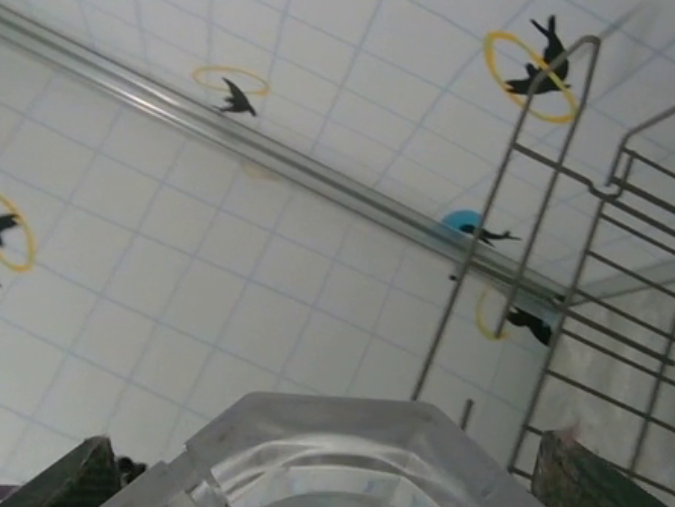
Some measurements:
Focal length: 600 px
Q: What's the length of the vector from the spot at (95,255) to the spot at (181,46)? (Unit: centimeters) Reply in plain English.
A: Around 26.7 cm, point to point.
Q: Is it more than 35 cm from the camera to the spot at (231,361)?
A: Yes.
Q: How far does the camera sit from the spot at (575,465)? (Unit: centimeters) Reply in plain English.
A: 8.2 cm from the camera.
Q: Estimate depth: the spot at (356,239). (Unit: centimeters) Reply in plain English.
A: I'd estimate 78.5 cm.
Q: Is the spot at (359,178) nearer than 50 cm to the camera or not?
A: No.
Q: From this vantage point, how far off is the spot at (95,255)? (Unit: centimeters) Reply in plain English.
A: That's 70.6 cm.
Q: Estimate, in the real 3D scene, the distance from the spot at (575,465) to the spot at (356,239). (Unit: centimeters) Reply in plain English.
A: Just about 70.5 cm.
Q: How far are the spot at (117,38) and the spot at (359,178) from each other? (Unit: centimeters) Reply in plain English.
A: approx 33.2 cm
